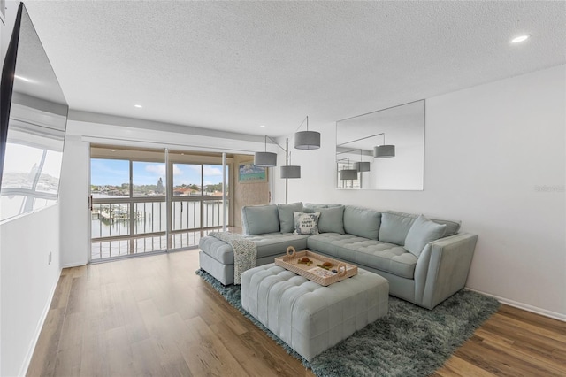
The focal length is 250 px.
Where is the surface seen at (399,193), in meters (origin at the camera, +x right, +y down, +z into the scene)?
(1.79, 0.07, 3.86)

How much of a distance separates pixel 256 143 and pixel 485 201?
446 cm

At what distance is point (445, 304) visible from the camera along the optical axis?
2703 mm

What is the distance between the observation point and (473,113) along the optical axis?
3.08 m

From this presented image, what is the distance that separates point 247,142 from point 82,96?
3.10 m

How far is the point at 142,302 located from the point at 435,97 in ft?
14.6

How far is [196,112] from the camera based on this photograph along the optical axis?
165 inches

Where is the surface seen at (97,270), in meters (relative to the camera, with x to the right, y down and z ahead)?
(-2.83, 1.25, 3.85)

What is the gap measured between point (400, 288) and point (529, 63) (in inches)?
103

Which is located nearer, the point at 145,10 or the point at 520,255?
the point at 145,10

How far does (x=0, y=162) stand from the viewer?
1.21 metres

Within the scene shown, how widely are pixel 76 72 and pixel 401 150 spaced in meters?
4.21

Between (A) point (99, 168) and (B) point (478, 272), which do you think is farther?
(A) point (99, 168)

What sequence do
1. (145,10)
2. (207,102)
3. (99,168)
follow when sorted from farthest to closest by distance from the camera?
(99,168), (207,102), (145,10)

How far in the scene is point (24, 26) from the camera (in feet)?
4.62

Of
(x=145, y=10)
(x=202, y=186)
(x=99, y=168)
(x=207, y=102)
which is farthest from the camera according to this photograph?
(x=202, y=186)

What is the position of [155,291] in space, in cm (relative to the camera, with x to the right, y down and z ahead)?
(-156, 126, 307)

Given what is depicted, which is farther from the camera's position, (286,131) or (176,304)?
(286,131)

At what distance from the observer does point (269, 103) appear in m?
3.71

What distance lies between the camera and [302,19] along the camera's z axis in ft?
6.03

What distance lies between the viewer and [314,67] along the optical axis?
2584 millimetres

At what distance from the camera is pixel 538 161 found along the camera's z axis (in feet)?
8.66

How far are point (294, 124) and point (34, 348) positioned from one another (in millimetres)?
4510
